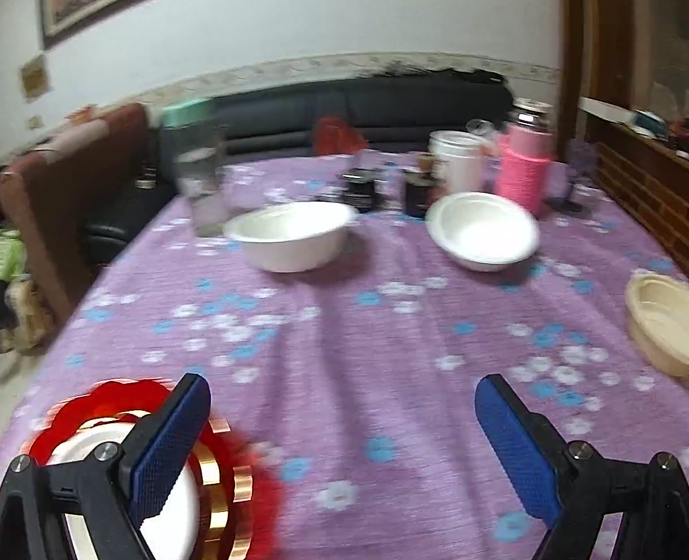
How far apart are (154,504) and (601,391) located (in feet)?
1.111

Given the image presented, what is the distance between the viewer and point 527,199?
0.467 meters

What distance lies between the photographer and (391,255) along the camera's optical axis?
0.431m

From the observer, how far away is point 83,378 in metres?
0.281

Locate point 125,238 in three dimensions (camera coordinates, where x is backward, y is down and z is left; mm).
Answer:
(-1143, -160, 843)

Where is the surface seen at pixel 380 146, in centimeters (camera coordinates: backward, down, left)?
(-143.9, -58.2, -16.0)

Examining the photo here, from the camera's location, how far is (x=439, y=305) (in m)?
0.355

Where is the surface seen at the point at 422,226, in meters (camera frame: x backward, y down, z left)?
(-0.482, -0.075, -0.110)

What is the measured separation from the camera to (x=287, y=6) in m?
1.294

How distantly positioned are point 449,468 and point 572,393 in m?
0.136

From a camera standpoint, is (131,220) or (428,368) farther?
(131,220)

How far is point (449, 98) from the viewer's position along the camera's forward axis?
1.377 meters

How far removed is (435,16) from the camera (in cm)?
131.6

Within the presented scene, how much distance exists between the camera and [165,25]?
128.3 cm

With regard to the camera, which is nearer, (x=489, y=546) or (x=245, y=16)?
(x=489, y=546)

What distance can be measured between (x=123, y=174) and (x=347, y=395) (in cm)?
165.9

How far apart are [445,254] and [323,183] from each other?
293 millimetres

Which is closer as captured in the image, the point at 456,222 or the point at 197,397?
the point at 197,397

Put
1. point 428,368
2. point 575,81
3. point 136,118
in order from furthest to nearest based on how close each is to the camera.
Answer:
1. point 136,118
2. point 575,81
3. point 428,368

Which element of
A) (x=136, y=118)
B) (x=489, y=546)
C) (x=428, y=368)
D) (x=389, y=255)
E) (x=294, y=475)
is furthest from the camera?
(x=136, y=118)

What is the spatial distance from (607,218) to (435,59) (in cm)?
140.4

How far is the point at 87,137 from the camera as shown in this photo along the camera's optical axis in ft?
3.595

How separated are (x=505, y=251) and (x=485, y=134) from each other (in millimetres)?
1104
